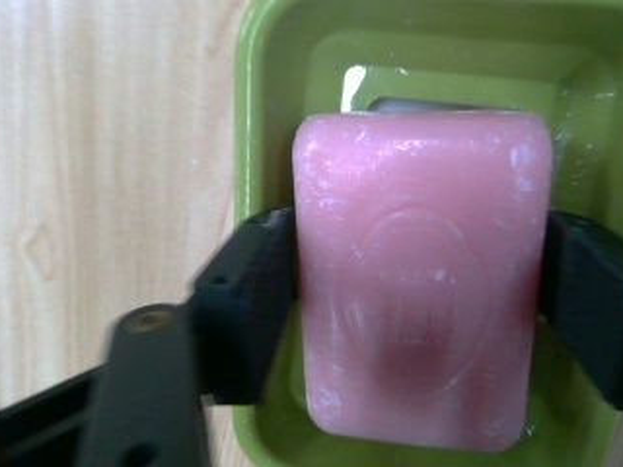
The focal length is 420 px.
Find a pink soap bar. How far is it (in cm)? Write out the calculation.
Pixel: (421, 185)
Edge pixels: (302, 280), (536, 280)
Size in the image = 536 - 302 = 234 px
Physical size ≈ 4.4 cm
Distance = focal length · physical size / size in the image = 420 · 4.4 / 234 = 7.9 cm
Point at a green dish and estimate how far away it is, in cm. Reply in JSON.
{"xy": [602, 63], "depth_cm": 9.6}
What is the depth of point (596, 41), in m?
0.089
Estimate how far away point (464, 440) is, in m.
0.085
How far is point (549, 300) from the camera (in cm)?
8.4
